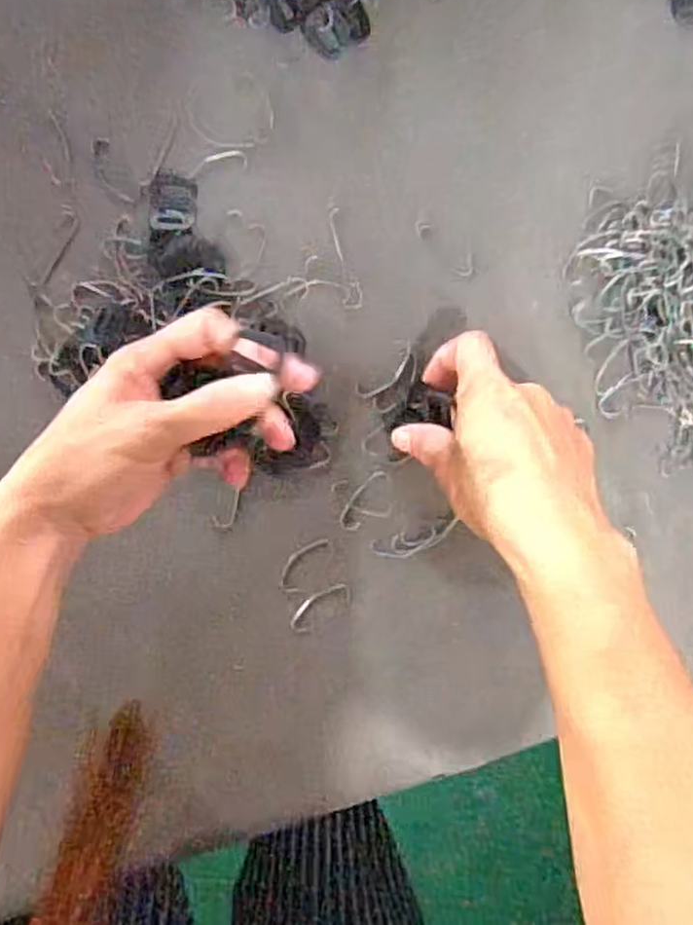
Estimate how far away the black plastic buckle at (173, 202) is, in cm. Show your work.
Endpoints: (173, 172), (173, 234)
Real size ≈ 3.3 cm
Apparent size = 234 - 172 = 62 px
Focal length ≈ 740 px
Distance = focal length * real size / apparent size = 740 * 3.3 / 62 = 39.4 cm
